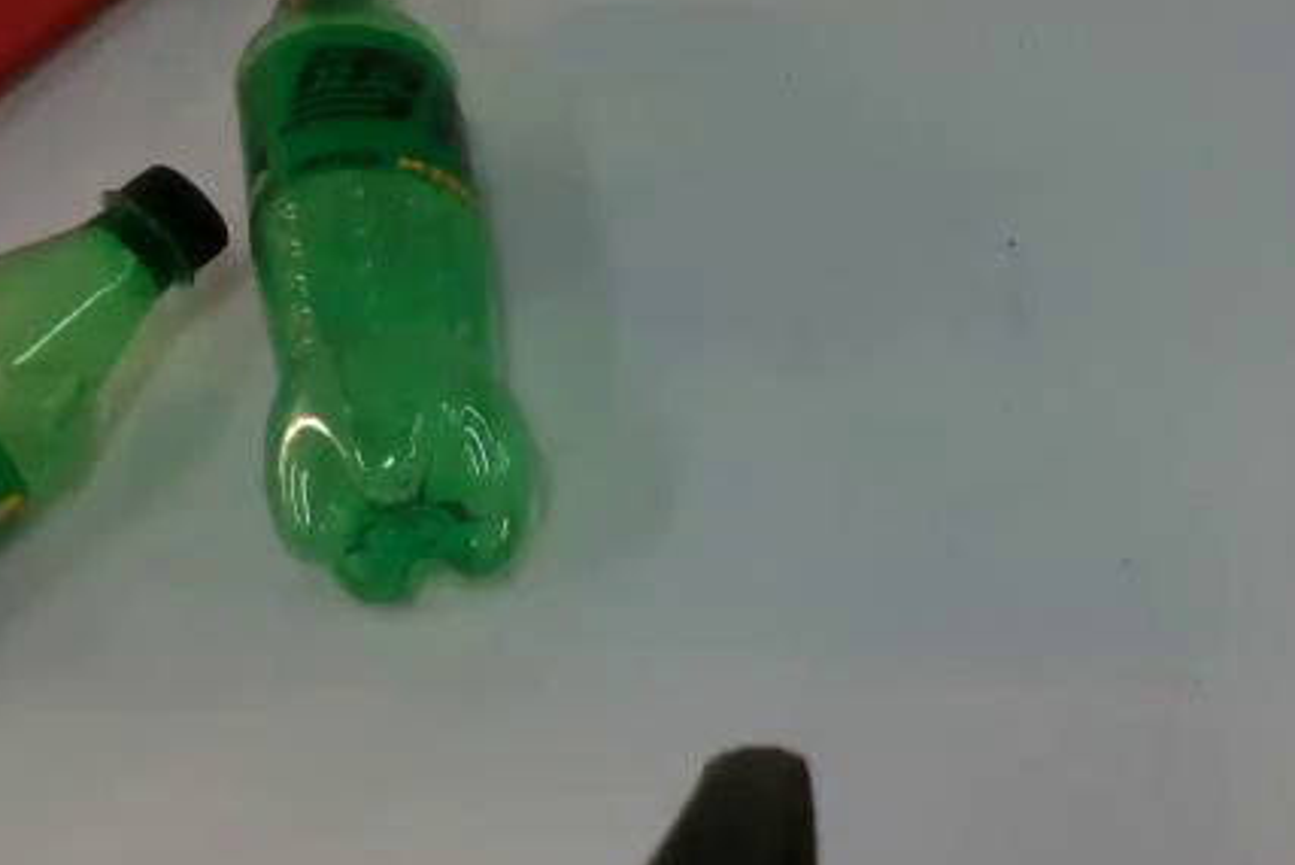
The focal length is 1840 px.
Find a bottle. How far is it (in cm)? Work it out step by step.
Location: (395, 438)
Edges: (257, 269), (486, 227)
Size in pixels = sqrt((486 - 257)^2 + (269 - 227)^2) = 233 px
Actual size: about 5.7 cm
Distance from the camera = focal length * actual size / size in pixels = 1840 * 5.7 / 233 = 45.0 cm
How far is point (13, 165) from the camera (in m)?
0.558
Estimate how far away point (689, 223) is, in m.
0.538
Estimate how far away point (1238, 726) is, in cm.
42.9
